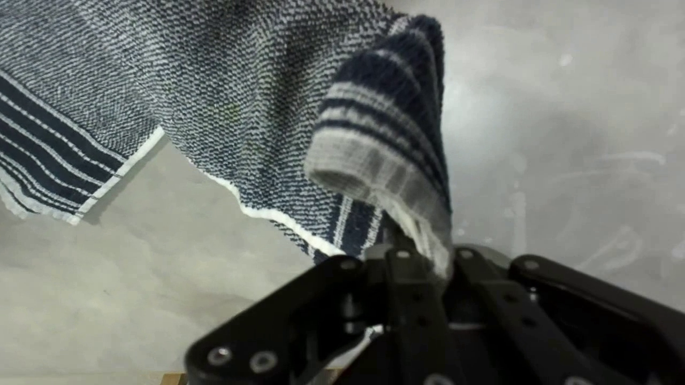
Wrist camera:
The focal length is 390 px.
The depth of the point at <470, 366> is 0.084 m.
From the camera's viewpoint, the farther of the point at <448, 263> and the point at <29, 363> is the point at <29, 363>.
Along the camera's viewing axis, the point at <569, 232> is 0.376 m out.
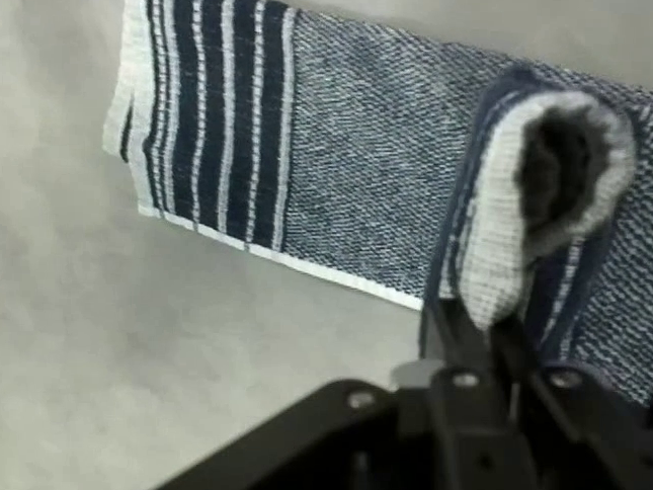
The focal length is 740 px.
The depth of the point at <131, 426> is 0.613 m.
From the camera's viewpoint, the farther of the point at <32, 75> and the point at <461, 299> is the point at <32, 75>.
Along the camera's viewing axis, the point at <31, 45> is 0.518 m out.
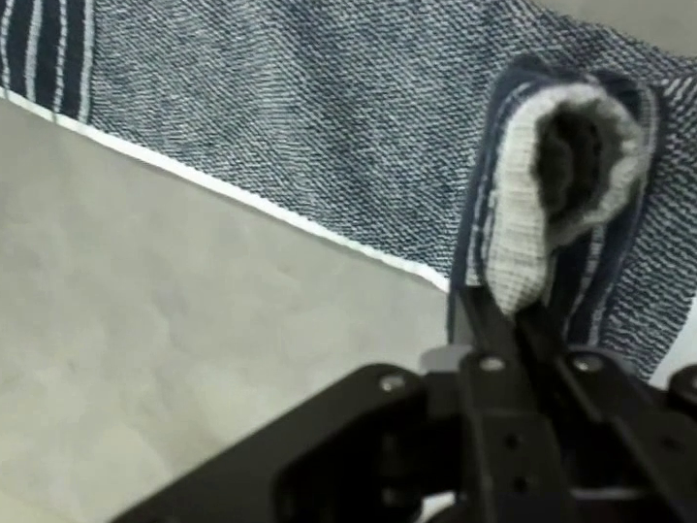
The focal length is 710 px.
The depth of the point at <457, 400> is 0.123 m.
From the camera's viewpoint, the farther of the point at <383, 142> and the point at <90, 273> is the point at <90, 273>.
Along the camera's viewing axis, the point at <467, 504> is 0.097 m out.
